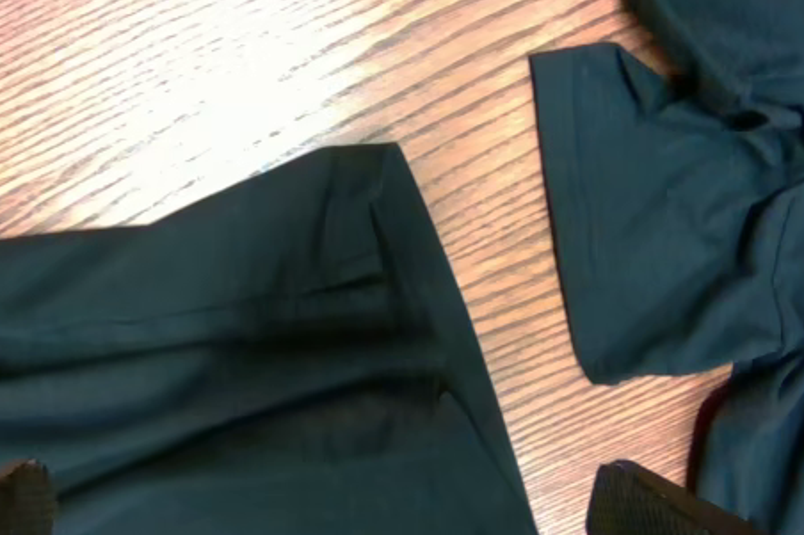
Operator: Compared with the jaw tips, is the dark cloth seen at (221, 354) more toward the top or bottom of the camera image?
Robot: The dark cloth seen at (221, 354) is nearer the top of the camera image than the jaw tips.
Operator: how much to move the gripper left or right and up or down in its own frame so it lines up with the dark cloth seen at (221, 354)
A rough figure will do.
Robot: Shift 0.05 m to the left and 0.07 m down.
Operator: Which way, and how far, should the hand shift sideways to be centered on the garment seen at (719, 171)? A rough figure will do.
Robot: About 0.18 m to the right, I think.
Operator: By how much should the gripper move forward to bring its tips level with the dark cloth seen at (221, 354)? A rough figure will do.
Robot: 0.16 m along the approach axis.
